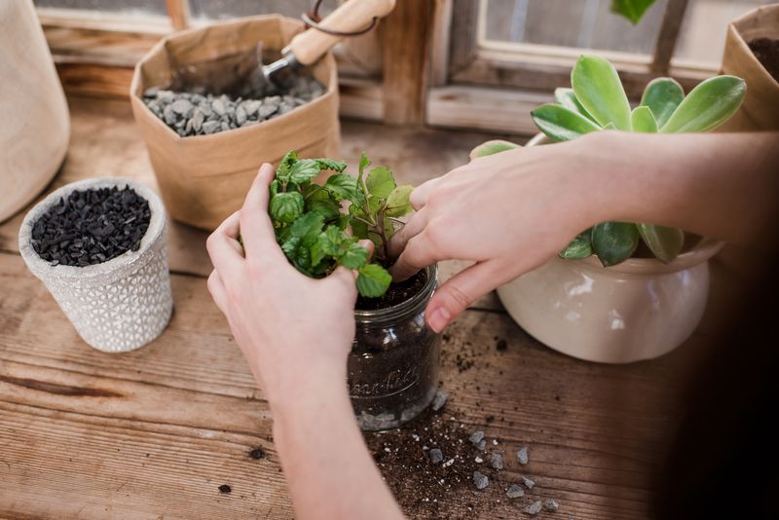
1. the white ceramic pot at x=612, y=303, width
about 16.5 centimeters
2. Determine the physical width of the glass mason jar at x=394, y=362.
about 7.0 centimeters
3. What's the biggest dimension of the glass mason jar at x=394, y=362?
about 13.6 centimeters
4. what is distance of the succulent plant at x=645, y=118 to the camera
about 81.0 centimeters
